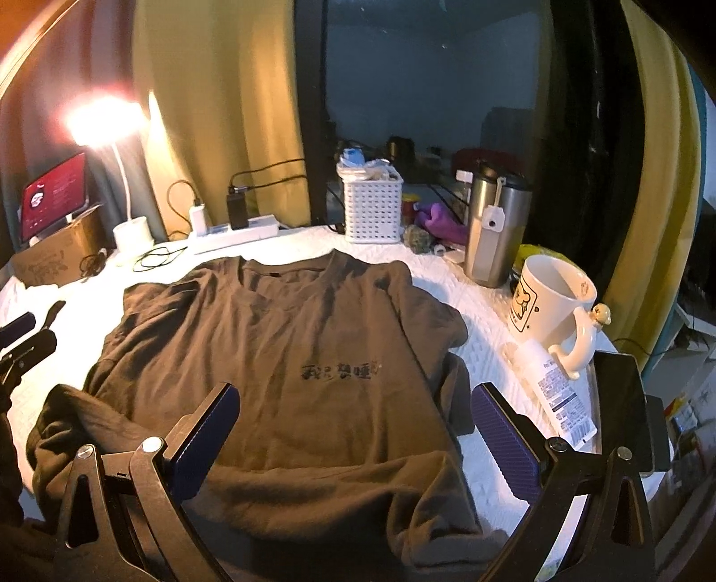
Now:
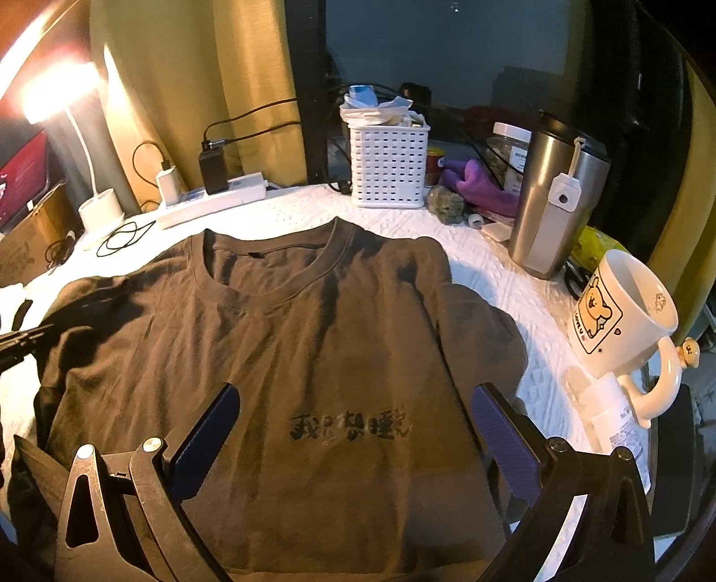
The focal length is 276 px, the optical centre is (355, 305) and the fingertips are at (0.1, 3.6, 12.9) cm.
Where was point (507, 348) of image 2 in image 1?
[448, 323]
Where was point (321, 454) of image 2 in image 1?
[322, 387]
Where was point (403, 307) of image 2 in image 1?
[378, 304]
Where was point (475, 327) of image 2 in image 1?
[424, 308]
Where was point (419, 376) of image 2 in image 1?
[386, 339]
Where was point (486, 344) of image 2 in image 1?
[431, 317]
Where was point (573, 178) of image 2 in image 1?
[498, 207]
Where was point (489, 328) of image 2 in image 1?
[435, 310]
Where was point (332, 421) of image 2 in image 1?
[330, 369]
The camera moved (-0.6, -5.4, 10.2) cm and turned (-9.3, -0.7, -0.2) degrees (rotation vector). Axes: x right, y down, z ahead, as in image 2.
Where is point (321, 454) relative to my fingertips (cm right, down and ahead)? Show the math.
Match in image 1: (322, 387)
Lens distortion: too large to triangulate
Depth by eye ≈ 14.5 cm
Right of the camera ≈ -2.0 cm
Down from the camera ≈ 8.8 cm
From the fingertips = (right, down, depth) − fingertips = (-2.0, 8.8, 14.5) − (0.1, 3.6, 12.9) = (-2.1, 5.2, 1.6) cm
Would the fingertips close on that exact spot? no
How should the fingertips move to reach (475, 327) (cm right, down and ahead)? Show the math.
Match in image 1: (424, 308)
Lens distortion: small
With the camera's turn undone = (424, 308) rotated by (9.3, 0.7, 0.2) degrees = (428, 263)
Shift in y = 263 − 327 = -64 px
Pixels from centre = 263 − 305 = -42 px
Depth = (focal length × move down − pixels from centre × move ahead) / shift = (276 × (-5.4) − (-42) × 10.2) / (-64) = (-1490.4 − (-428.4)) / (-64) = -1062 / (-64) = 16.6 cm
Right of the camera ≈ 7.7 cm
Down from the camera ≈ 1.4 cm
From the fingertips = (right, down, depth) − fingertips = (7.7, 1.4, 16.6) − (0.1, 3.6, 12.9) = (7.6, -2.2, 3.7) cm
Would the fingertips close on that exact spot? no
